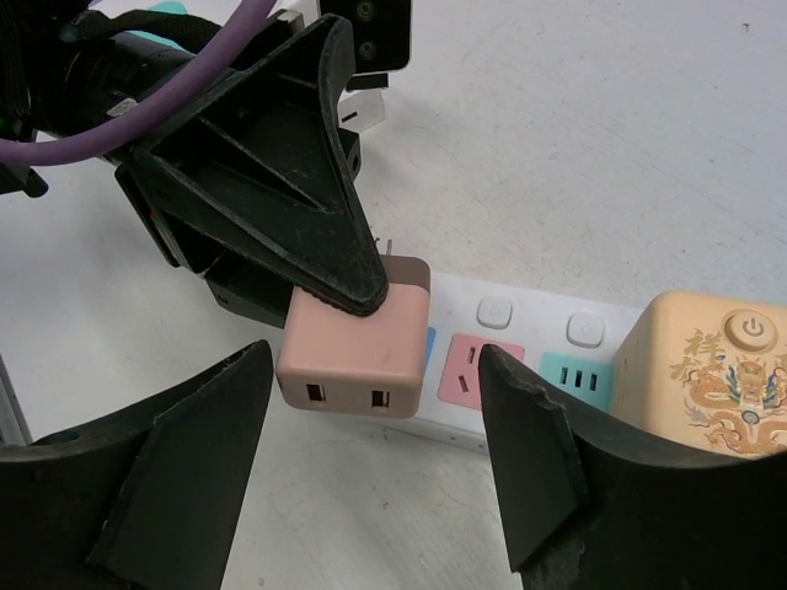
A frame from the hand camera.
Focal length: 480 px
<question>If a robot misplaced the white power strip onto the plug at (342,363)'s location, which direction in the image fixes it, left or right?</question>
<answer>right</answer>
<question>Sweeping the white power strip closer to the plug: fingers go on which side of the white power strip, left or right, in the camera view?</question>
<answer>right</answer>
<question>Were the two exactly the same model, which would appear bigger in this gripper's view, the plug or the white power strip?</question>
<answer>the plug</answer>
